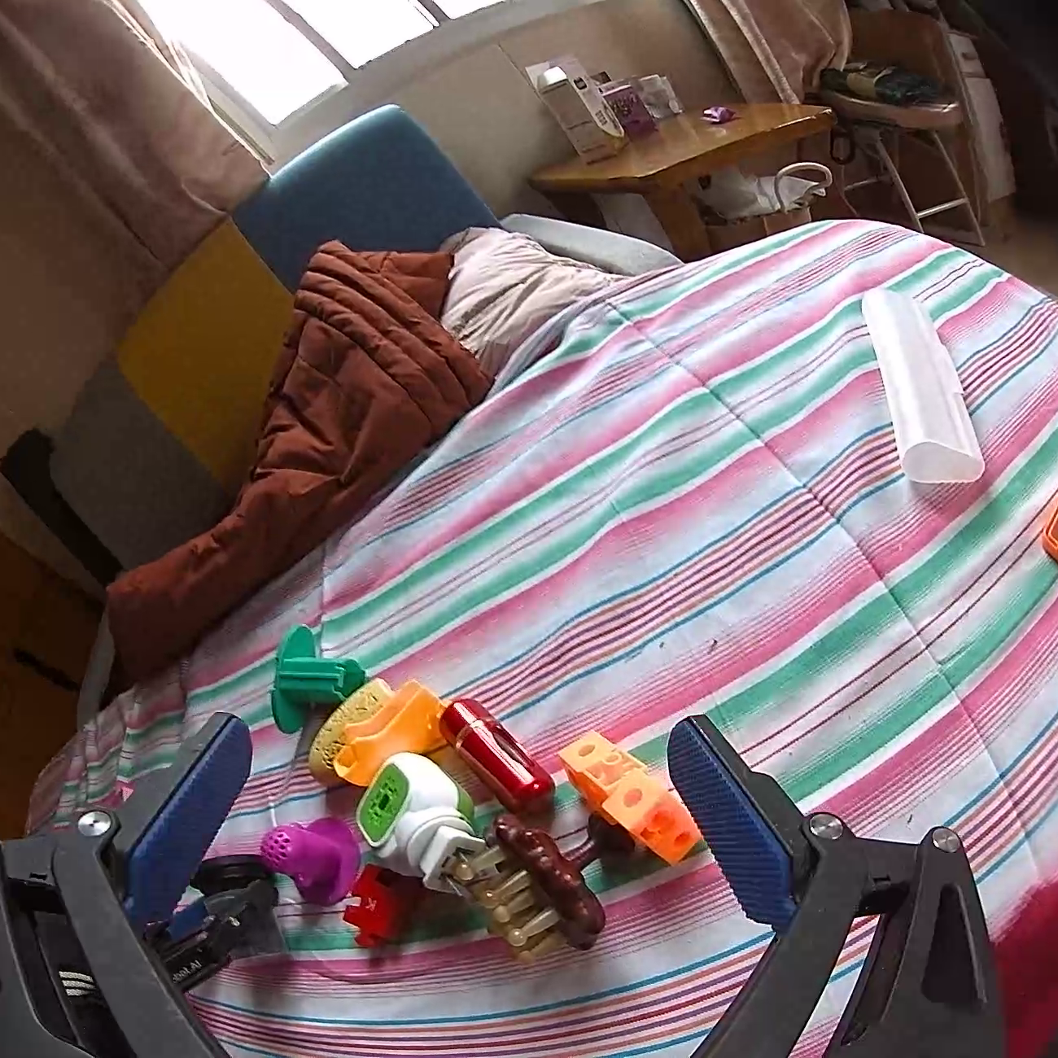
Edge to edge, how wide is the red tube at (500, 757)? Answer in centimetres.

About 2.5 centimetres.

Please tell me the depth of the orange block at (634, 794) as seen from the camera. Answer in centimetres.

About 15.9 centimetres.

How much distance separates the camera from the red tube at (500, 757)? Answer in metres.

I'd say 0.220 metres.

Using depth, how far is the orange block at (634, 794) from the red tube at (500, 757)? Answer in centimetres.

Estimated: 7.5 centimetres.

